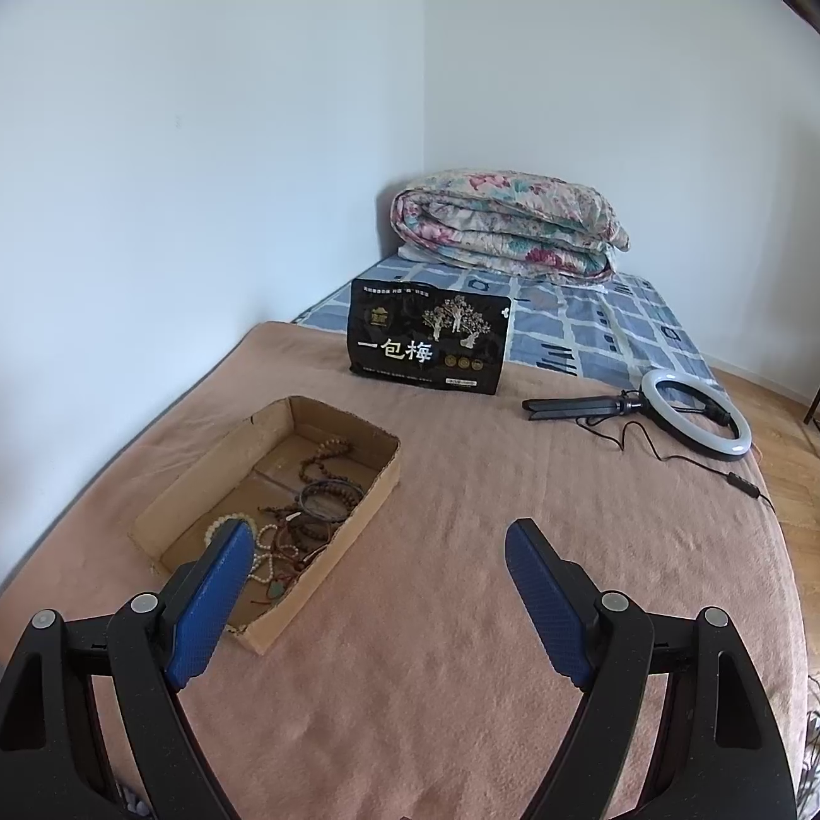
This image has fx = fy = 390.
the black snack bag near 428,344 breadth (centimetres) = 15.1
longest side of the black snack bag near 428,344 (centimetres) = 23.8
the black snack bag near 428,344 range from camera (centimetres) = 55.9
